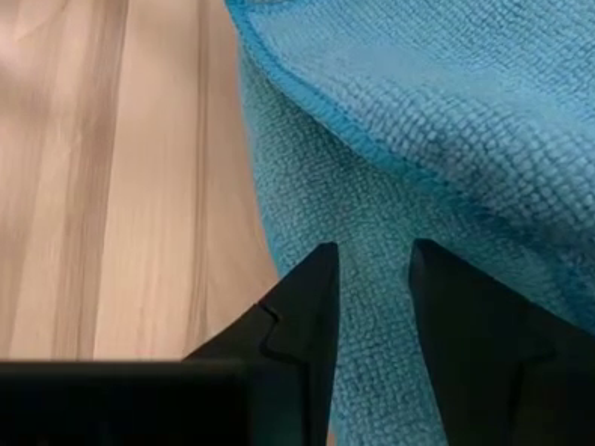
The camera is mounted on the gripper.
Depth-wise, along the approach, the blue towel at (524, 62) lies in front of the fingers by 0.016m.
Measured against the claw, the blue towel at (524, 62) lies right.
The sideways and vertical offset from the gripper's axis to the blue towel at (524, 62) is 0.034m to the right and 0.041m up.
